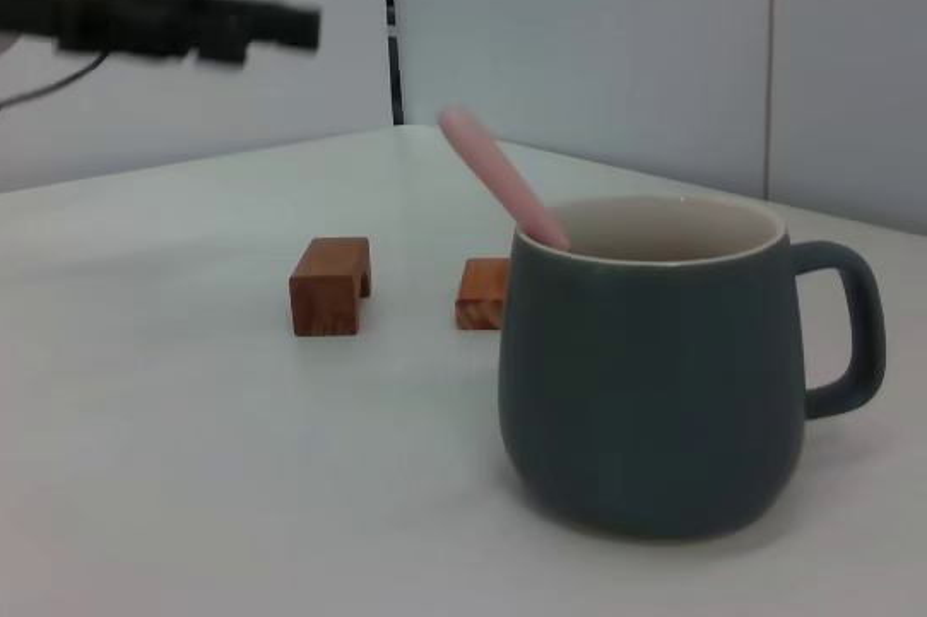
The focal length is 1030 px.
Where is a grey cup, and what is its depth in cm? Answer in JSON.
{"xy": [657, 364], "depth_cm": 27.8}
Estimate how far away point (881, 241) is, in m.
0.554
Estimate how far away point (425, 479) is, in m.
0.342
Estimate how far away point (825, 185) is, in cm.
61.1
